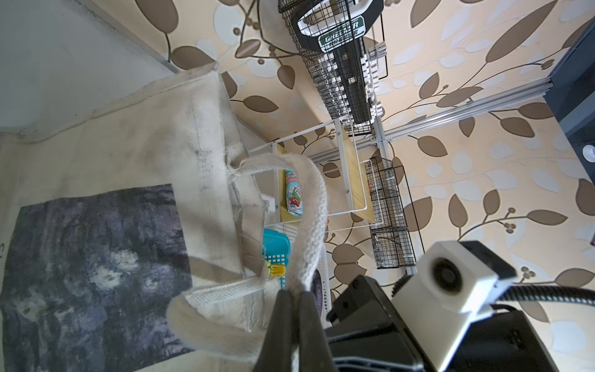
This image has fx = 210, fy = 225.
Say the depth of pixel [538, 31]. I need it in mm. 530 millimetres
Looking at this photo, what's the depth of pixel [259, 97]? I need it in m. 0.655 metres
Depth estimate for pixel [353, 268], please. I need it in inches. 33.7 inches
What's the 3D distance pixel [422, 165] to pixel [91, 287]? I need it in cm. 94.8 centimetres
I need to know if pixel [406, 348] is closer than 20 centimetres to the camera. Yes
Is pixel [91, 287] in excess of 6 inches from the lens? Yes
